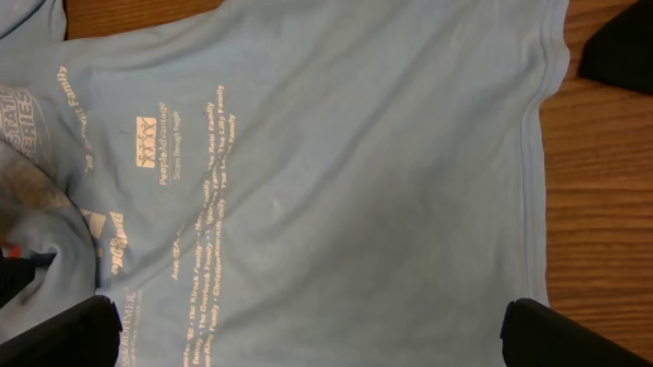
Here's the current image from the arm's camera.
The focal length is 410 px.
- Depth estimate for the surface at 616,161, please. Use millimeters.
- 282 mm
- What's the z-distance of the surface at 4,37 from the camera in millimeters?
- 333 mm
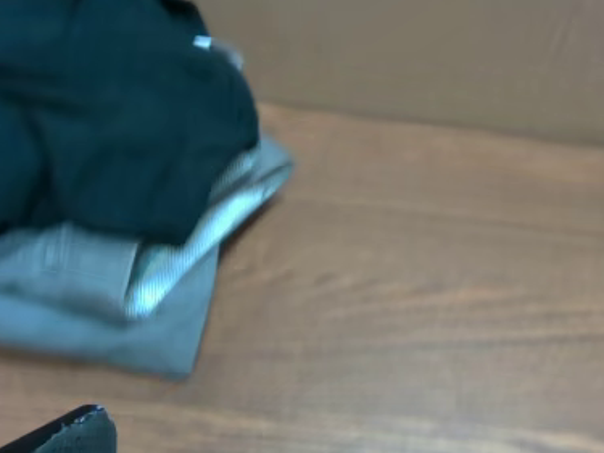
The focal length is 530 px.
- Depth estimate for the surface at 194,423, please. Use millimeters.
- 301 mm
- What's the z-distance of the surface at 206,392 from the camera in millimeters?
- 316 mm
